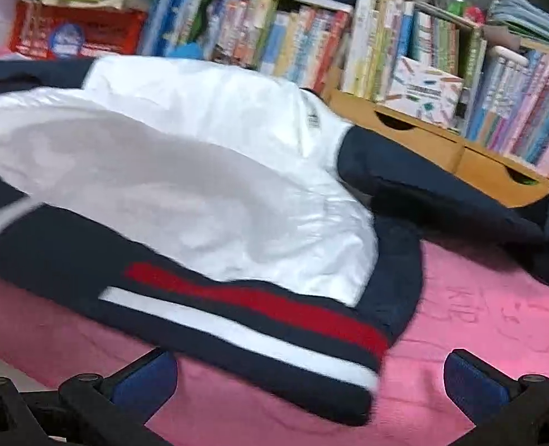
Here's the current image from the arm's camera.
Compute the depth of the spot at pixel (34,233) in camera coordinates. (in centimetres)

16.8cm.

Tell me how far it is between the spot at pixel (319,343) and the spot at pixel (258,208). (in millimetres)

124mm.

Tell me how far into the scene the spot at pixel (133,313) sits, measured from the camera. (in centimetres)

14.8cm.

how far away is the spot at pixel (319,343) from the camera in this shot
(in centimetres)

15.2cm.

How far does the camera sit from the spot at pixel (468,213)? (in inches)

11.9in.

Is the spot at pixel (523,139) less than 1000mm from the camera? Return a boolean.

True

